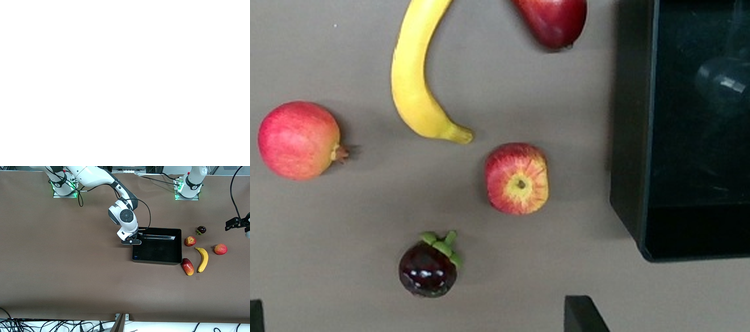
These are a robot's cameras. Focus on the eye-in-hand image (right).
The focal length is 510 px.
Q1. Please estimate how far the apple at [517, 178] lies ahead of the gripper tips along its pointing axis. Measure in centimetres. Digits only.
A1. 32.0

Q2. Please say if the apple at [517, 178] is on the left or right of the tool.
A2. right

